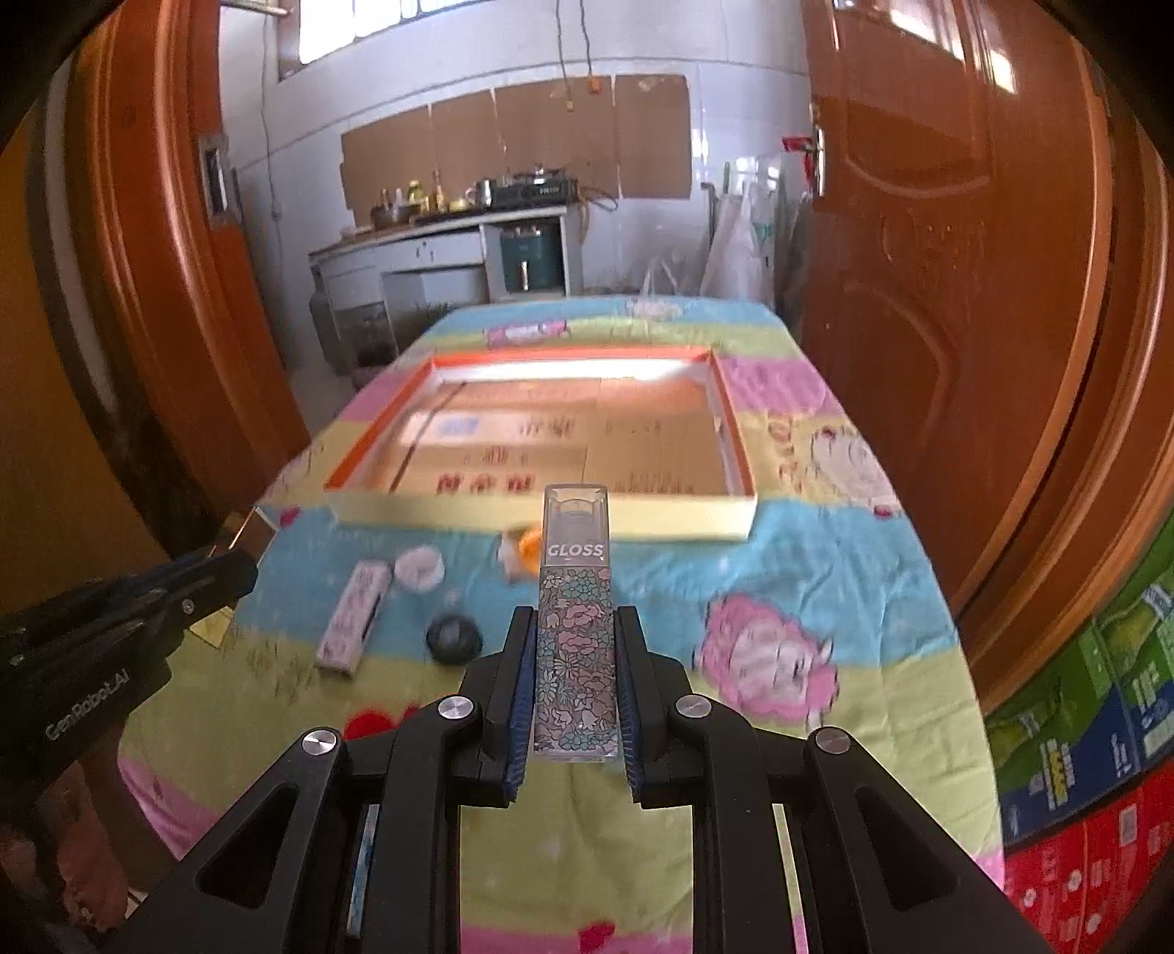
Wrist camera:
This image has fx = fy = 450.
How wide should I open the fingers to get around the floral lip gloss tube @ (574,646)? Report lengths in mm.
19 mm.
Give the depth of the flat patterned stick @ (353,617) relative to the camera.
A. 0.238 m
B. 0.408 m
A. 0.238 m
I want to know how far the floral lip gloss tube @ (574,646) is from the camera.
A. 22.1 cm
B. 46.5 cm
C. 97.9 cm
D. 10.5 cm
D. 10.5 cm
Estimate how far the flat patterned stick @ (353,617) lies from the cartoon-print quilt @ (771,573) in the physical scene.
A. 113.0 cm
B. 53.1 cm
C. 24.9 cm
C. 24.9 cm
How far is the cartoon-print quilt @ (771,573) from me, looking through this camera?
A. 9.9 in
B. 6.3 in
A. 9.9 in
